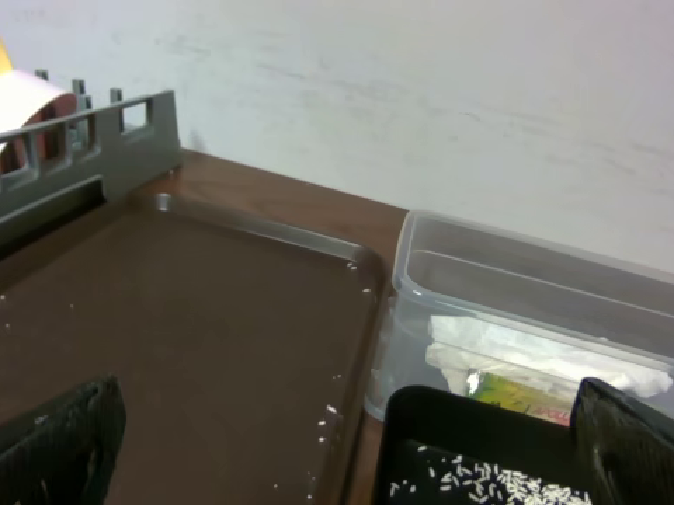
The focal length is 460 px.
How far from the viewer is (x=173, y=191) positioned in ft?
1.79

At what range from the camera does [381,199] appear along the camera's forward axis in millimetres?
621

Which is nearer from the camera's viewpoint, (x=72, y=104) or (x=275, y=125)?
(x=72, y=104)

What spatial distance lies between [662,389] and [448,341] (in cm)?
18.0

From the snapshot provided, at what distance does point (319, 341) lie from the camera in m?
0.36

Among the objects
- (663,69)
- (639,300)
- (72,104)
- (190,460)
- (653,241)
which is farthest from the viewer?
(653,241)

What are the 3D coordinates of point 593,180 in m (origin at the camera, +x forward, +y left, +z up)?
(0.540, -0.307, 0.087)

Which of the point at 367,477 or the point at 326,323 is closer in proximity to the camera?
the point at 367,477

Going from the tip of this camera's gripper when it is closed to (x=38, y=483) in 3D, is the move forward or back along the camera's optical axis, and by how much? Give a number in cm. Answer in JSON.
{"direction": "back", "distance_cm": 2.2}

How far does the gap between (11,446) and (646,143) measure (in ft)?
2.02

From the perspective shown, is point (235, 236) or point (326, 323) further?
point (235, 236)

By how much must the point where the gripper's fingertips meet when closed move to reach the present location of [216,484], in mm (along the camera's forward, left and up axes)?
(154, 66, -92)

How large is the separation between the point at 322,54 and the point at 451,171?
218 mm

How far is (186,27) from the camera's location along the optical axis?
0.59 m

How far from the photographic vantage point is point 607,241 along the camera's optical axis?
56.6 cm

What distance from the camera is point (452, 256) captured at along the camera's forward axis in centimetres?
39.3

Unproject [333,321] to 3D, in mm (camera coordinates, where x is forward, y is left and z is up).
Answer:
(387, 3, -59)

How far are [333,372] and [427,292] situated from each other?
103mm

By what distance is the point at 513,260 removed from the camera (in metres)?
0.39

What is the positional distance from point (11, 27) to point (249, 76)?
38.7 cm

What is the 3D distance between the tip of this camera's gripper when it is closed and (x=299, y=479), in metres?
0.19

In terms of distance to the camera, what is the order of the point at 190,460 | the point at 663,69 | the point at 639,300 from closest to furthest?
the point at 190,460
the point at 639,300
the point at 663,69

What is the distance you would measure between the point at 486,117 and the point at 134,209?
0.42 m

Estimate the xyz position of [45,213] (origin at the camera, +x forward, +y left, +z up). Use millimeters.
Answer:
(418, 268, 36)

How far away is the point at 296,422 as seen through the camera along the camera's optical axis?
0.956 feet

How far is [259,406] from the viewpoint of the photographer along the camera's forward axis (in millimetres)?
299

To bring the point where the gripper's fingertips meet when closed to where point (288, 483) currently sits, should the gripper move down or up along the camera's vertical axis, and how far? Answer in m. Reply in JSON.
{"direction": "down", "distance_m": 0.095}
